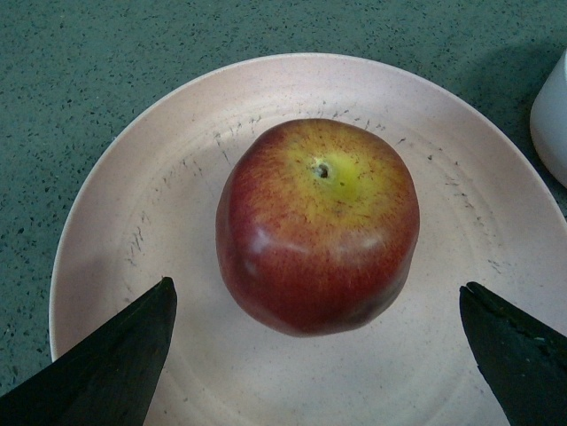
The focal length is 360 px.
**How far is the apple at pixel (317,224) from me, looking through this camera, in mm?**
105 millimetres

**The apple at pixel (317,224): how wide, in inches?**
2.6 inches

